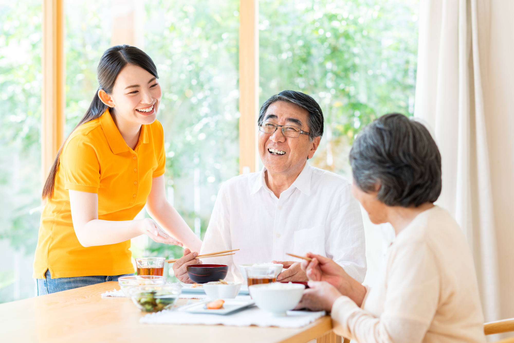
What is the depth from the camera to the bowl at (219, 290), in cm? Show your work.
Edges: (203, 287), (240, 287)
Physical span parallel to the image plane ≈ 9.0 cm
Span in the image = 240 - 203 = 37 px
Focal length ≈ 1210 px
Distance = focal length × physical span / span in the image = 1210 × 9.0 / 37 = 294.3 cm
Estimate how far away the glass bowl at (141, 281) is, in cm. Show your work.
Edges: (118, 284), (165, 282)
Physical span parallel to the image plane ≈ 11.4 cm
Span in the image = √((165 - 118)² + (284 - 282)²) = 47 px
Distance = focal length × physical span / span in the image = 1210 × 11.4 / 47 = 293.5 cm
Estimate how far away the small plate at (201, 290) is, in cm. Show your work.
Edges: (181, 289), (248, 289)
Physical span parallel to the image plane ≈ 16.8 cm
Span in the image = 248 - 181 = 67 px
Distance = focal length × physical span / span in the image = 1210 × 16.8 / 67 = 303.4 cm
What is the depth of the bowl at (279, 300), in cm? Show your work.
Edges: (248, 290), (304, 290)
Physical span parallel to the image plane ≈ 12.0 cm
Span in the image = 304 - 248 = 56 px
Distance = focal length × physical span / span in the image = 1210 × 12.0 / 56 = 259.3 cm
